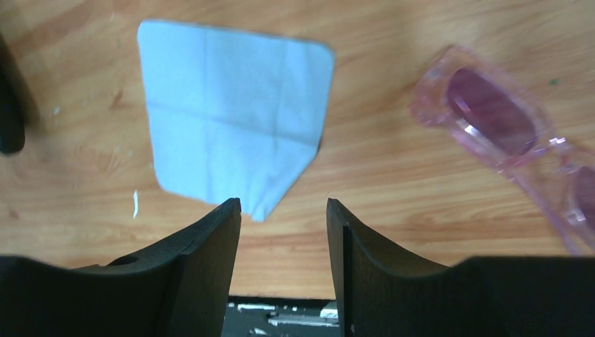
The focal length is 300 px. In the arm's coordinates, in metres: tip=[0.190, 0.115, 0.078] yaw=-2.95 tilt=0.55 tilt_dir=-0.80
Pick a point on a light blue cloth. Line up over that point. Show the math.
Light blue cloth: at (238, 83)
Where the gripper would land: (317, 158)
Offset right in the picture ≈ -0.054 m
Offset up in the picture ≈ 0.048 m
Picture right, in the arm's axes = (cos(yaw), sin(yaw)) = (cos(-2.95), sin(-2.95)) = (-0.982, -0.190)
Picture up, in the arm's axes = (-sin(yaw), cos(yaw)) = (0.190, -0.982)
Move = offset right × picture right + offset up × picture up = -0.054 × (-0.982, -0.190) + 0.048 × (0.190, -0.982) = (0.062, -0.037) m
Goal = tip + move = (0.190, 0.115) + (0.062, -0.037) = (0.252, 0.078) m
Length of the move = √(0.062² + (-0.037)²) = 0.072 m
Lined up before moving (within 0.02 m)? 0.072 ≥ 0.02, so no
